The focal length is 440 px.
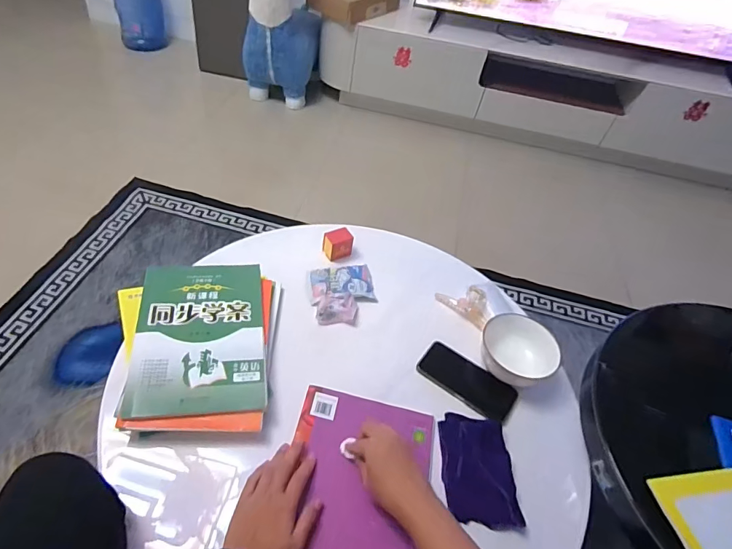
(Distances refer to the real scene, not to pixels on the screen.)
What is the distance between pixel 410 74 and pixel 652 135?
108.3 centimetres

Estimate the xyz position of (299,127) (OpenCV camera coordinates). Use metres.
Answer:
(-0.343, -0.744, 2.232)

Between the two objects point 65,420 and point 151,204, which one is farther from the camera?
point 151,204

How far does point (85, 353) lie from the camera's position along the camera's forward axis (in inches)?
43.83

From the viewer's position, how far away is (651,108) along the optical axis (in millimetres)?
1972

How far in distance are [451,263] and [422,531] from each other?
1.871 ft

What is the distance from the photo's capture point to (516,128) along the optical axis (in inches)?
84.57

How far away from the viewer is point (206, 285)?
792 mm

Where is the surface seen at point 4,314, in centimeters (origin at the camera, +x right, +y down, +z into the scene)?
(-100.7, 11.1, 114.7)

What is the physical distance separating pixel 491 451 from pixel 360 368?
0.243 metres

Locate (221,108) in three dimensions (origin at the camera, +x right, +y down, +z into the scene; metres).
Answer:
(-0.766, -0.869, 2.269)

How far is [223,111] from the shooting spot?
7.434 ft

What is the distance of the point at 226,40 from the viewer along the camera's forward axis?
2.180m

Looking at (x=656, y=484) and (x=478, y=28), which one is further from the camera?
(x=478, y=28)

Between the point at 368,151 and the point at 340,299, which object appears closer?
the point at 340,299

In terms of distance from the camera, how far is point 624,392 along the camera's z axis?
0.736 meters

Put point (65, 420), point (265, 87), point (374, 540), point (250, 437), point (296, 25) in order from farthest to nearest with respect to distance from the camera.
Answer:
point (265, 87), point (296, 25), point (65, 420), point (250, 437), point (374, 540)

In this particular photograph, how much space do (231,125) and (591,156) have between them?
1.753 meters

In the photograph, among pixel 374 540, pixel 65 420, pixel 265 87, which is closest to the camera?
pixel 374 540

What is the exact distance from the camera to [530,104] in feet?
6.801

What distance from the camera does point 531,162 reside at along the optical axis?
2.170 m

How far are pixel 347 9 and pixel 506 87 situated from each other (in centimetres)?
77.5

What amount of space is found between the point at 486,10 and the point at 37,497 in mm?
2226
